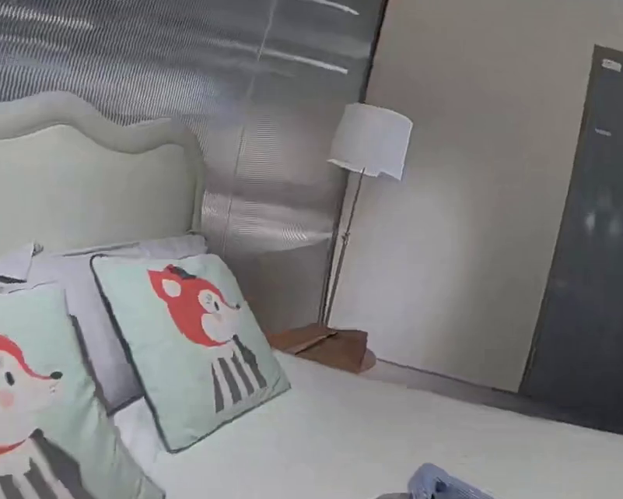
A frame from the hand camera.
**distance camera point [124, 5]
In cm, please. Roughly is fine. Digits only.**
108

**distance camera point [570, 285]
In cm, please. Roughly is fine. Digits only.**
232

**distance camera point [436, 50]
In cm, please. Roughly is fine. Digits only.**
263

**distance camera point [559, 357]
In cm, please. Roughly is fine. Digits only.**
236

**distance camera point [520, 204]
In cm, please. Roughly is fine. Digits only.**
244

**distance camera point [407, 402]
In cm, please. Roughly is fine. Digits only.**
110

